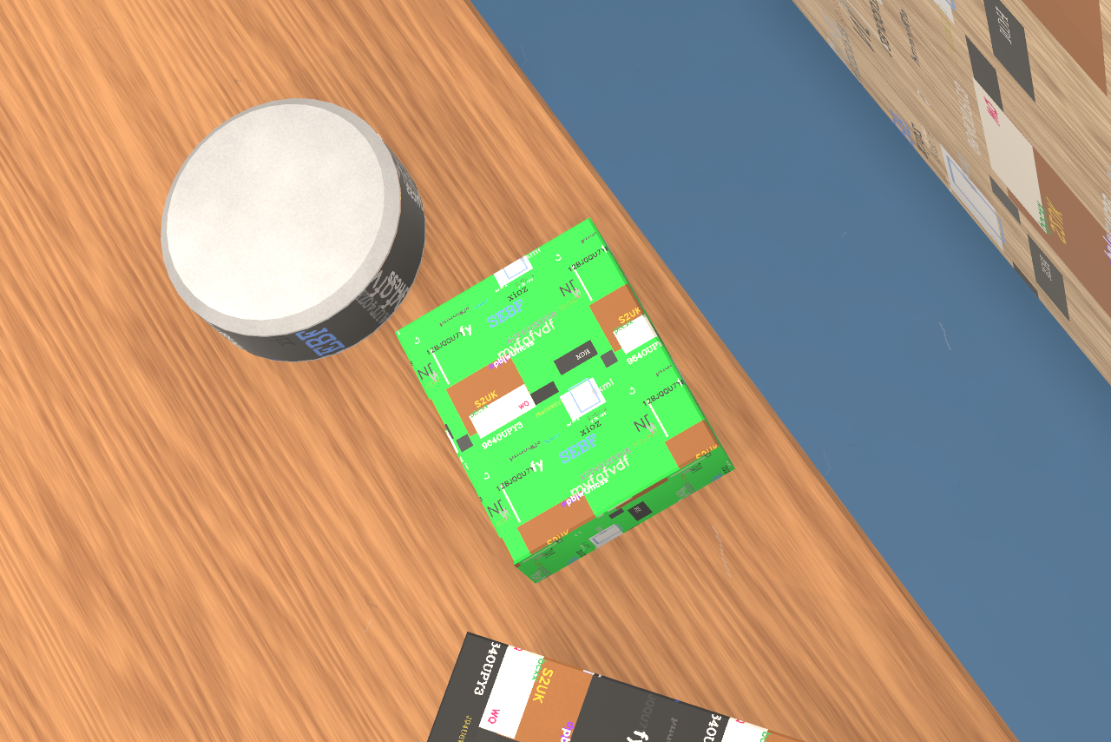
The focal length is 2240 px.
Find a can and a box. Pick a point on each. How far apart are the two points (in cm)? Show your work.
Can: at (293, 230), depth ≈ 73.7 cm
Box: at (562, 402), depth ≈ 70.2 cm
Gap across the image ≈ 10.5 cm
Depth gap = 73.7 − 70.2 = 3.5 cm
Distance = √(gap across the image² + depth gap²) = √(10.5² + 3.5²) = 11.1 cm
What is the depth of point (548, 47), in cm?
157.9
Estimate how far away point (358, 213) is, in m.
0.733
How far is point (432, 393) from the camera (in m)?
0.715
